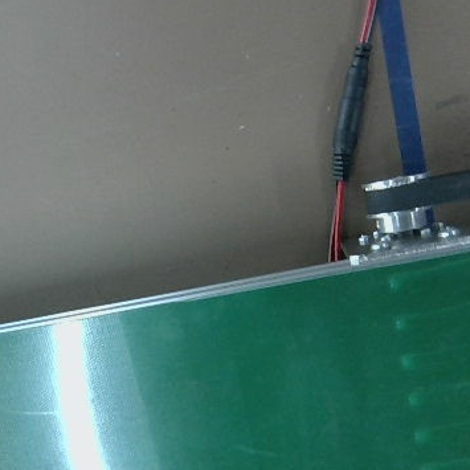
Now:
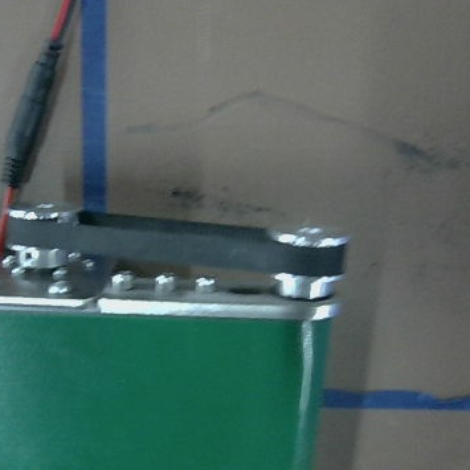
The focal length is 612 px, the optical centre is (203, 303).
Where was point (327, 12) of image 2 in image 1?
out of view
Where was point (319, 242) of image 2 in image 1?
out of view
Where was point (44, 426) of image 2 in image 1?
[457, 370]
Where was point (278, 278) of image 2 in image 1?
out of view
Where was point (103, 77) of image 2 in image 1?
[408, 65]
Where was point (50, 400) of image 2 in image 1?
[460, 342]
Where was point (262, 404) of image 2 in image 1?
out of view
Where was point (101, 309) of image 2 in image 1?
out of view
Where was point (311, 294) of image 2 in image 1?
out of view
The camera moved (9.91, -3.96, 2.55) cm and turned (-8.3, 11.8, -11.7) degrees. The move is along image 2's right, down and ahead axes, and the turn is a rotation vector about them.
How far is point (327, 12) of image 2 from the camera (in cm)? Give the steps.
Same point in image 1: out of view, so can't triangulate
Depth ≈ 24.1 cm
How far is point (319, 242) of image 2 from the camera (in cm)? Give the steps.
Same point in image 1: out of view, so can't triangulate
Depth ≈ 19.6 cm
